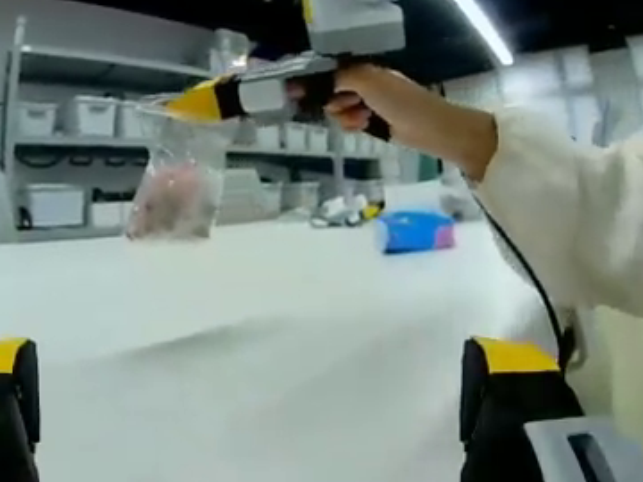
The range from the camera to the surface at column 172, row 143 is 257 mm.
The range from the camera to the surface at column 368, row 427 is 173 mm.
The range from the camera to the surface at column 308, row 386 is 220 mm.
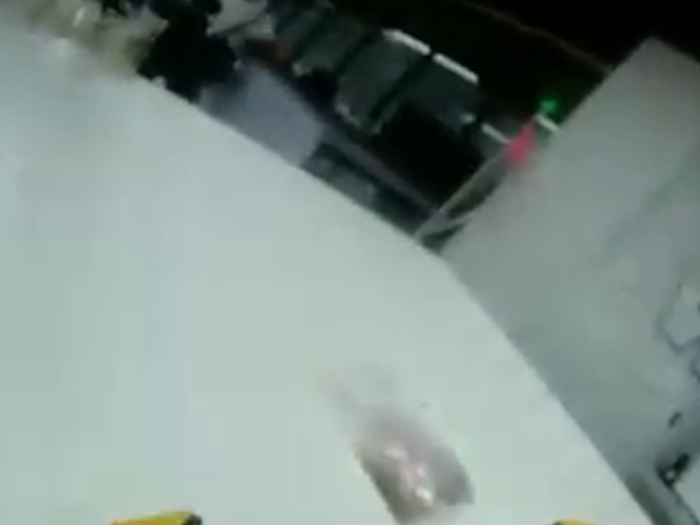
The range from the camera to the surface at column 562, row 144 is 2658 mm.
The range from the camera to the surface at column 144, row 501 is 148 mm.
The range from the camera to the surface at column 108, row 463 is 150 mm.
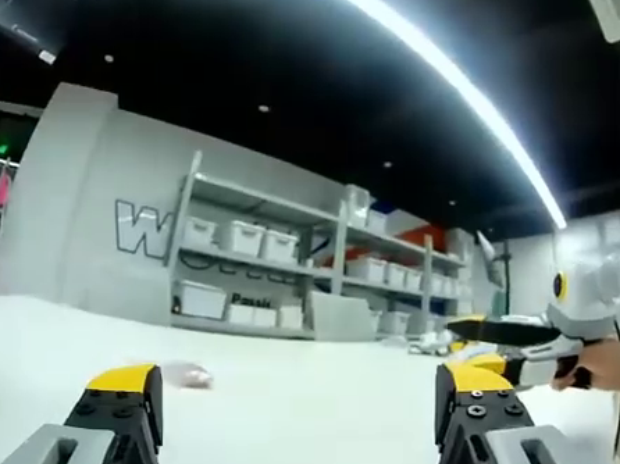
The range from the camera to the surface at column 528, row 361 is 168 mm.
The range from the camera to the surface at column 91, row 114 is 2145 mm.
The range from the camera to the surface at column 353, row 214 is 3119 mm.
